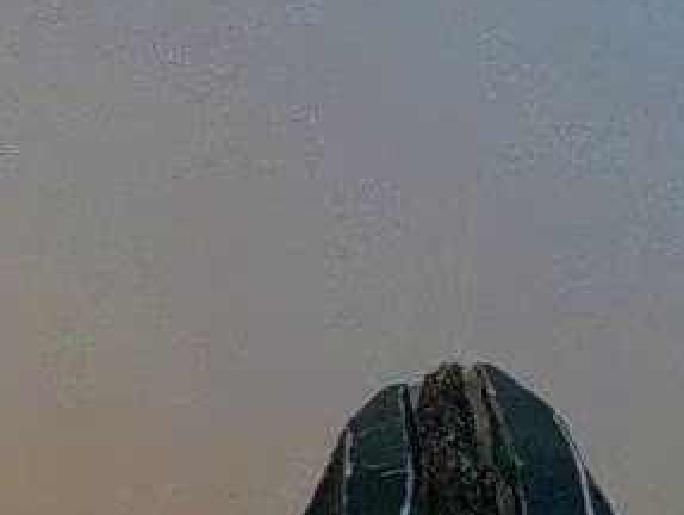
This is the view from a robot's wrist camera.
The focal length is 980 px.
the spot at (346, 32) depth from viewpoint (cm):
24
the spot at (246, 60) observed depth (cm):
25
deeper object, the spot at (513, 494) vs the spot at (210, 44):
spot at (210, 44)
